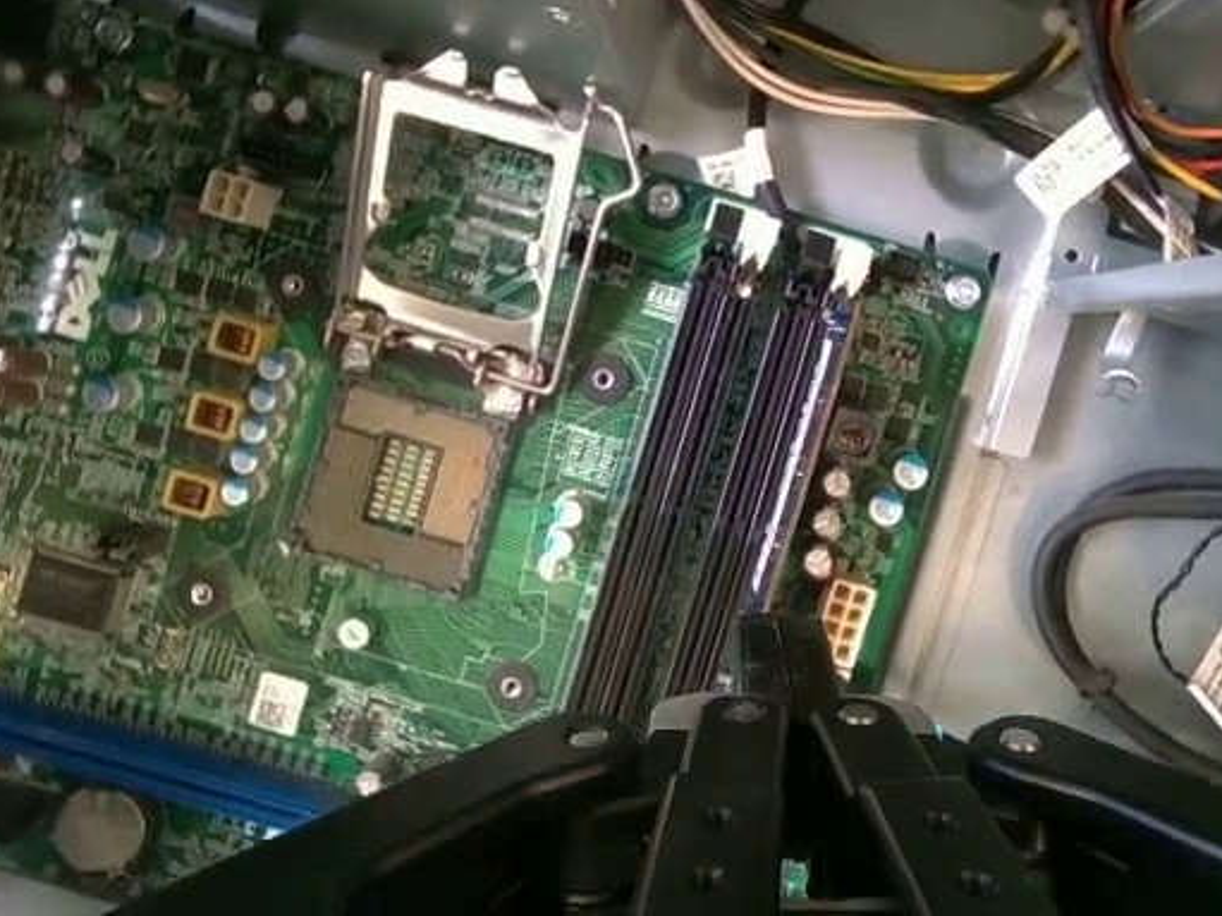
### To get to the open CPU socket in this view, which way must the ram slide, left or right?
left

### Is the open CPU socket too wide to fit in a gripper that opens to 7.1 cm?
no

